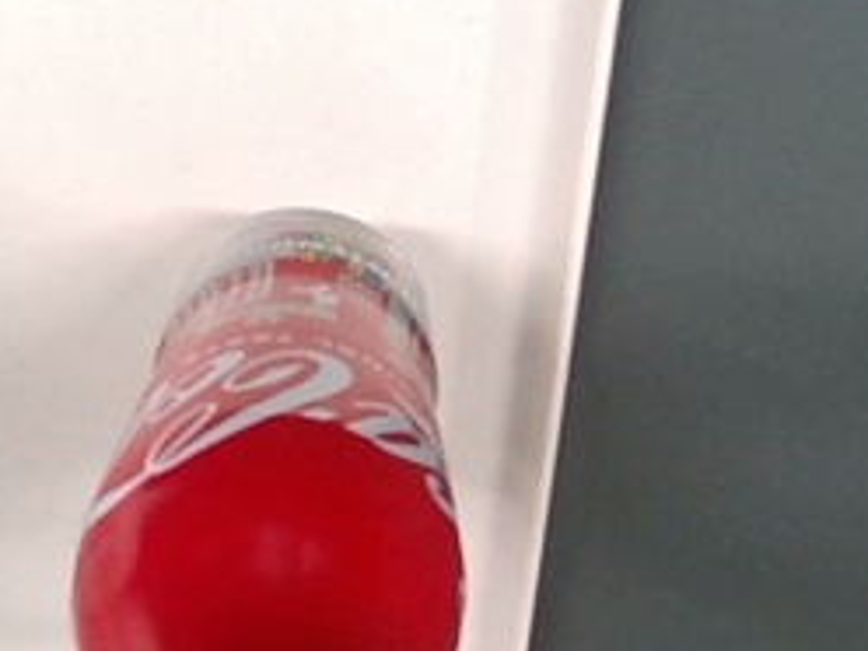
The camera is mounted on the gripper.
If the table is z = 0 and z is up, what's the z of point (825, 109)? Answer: 0.000 metres
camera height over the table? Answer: 0.303 metres
